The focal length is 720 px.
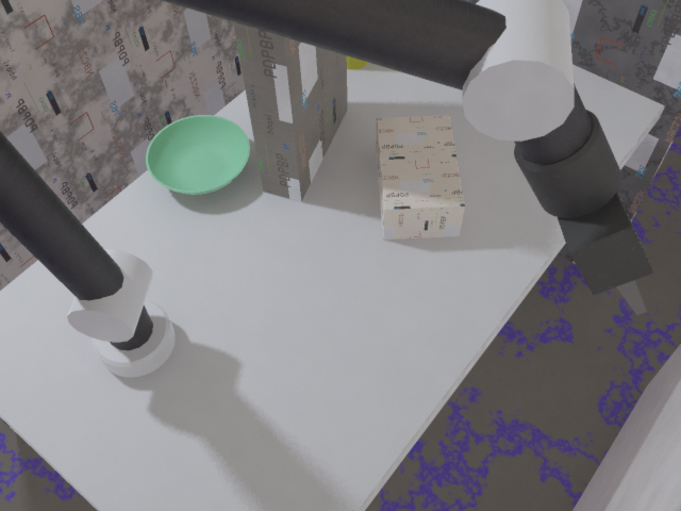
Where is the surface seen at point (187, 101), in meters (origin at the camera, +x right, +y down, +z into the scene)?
(-0.307, -0.309, 1.444)

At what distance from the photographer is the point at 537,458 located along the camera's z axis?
4.997 ft

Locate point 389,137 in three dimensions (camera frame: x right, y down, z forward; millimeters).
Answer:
(67, -158, 966)

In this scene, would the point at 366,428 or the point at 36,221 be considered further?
the point at 366,428

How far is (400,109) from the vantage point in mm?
1088

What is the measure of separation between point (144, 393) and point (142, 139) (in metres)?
0.69

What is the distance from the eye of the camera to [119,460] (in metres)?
0.79

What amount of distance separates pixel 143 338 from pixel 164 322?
35 millimetres

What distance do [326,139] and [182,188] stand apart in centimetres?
21.3

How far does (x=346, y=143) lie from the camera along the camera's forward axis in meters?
1.05

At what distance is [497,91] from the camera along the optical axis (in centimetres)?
45.2

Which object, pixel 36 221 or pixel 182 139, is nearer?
pixel 36 221

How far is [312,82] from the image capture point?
892 mm

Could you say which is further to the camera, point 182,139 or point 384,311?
point 182,139

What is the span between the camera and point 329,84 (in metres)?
0.96

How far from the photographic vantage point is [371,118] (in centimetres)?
107.8

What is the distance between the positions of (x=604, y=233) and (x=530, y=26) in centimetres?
16.2
